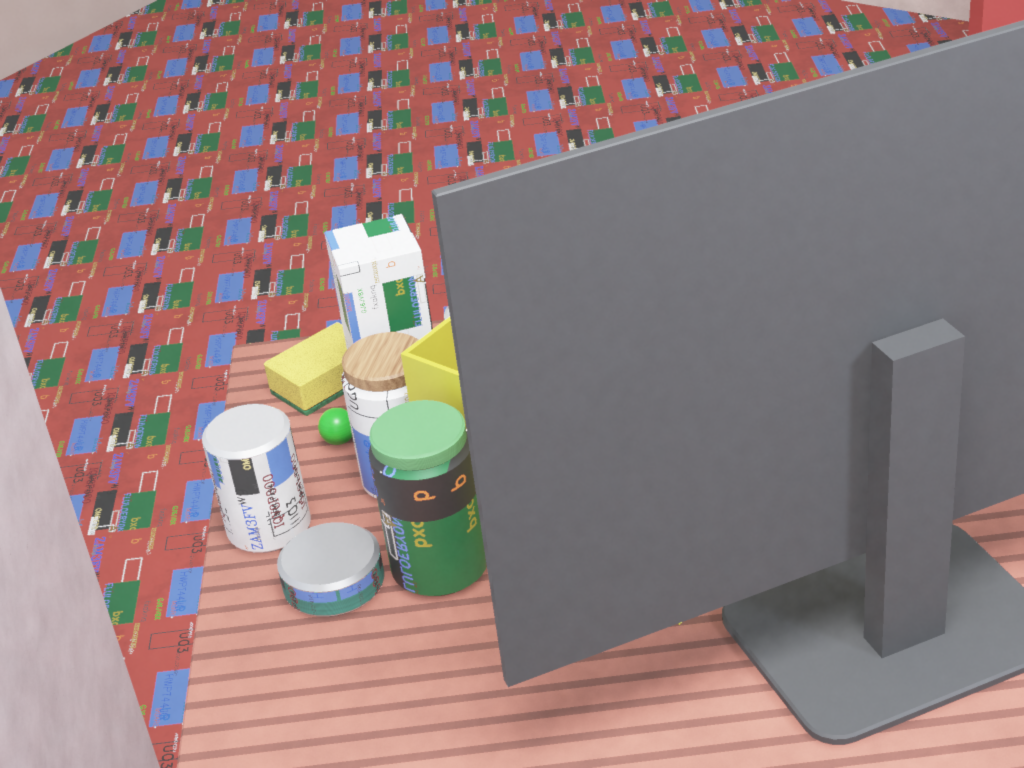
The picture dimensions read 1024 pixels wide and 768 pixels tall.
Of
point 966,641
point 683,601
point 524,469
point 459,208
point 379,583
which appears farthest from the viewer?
point 379,583

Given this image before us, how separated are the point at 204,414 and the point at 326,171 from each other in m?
0.920

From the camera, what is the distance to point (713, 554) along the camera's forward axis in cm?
113.3

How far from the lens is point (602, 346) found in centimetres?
100.1

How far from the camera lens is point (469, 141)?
3.769 meters

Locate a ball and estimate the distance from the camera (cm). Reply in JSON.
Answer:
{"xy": [335, 426], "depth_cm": 150.3}

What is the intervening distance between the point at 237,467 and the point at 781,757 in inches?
19.56

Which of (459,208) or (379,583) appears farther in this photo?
(379,583)

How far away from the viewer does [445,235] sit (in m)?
0.917

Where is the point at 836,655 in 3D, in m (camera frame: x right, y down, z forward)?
(0.243, 0.203, 1.229)

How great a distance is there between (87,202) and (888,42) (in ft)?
6.343

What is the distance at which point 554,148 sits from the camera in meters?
3.698

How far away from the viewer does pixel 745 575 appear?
1.157 metres

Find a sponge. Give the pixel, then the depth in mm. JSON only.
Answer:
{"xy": [309, 371], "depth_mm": 1562}

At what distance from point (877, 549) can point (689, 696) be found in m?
0.180

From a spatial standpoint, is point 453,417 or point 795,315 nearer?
point 795,315

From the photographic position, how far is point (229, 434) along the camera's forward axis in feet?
4.487

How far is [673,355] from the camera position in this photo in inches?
40.43

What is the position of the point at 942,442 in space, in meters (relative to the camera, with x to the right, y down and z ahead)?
(0.295, 0.040, 1.125)
